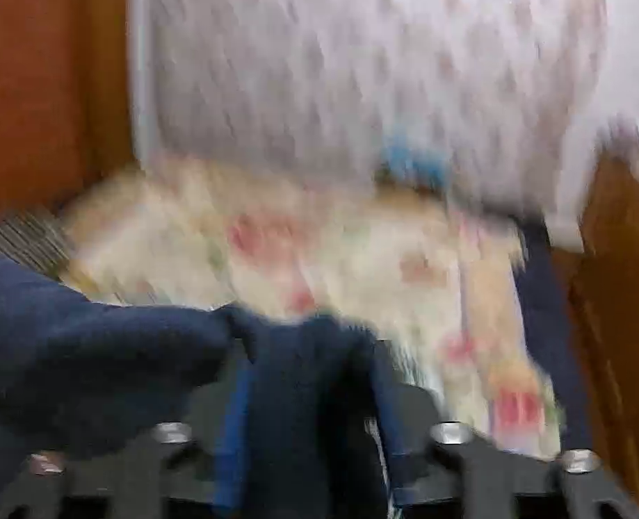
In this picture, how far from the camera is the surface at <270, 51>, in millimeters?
1847

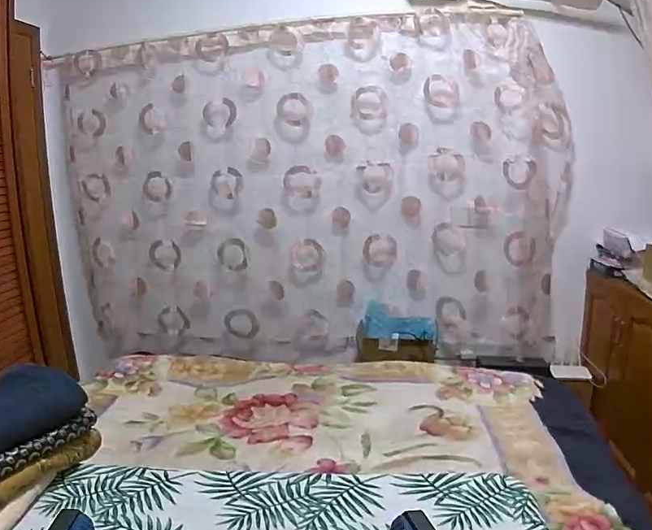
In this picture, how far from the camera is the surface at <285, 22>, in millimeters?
1973

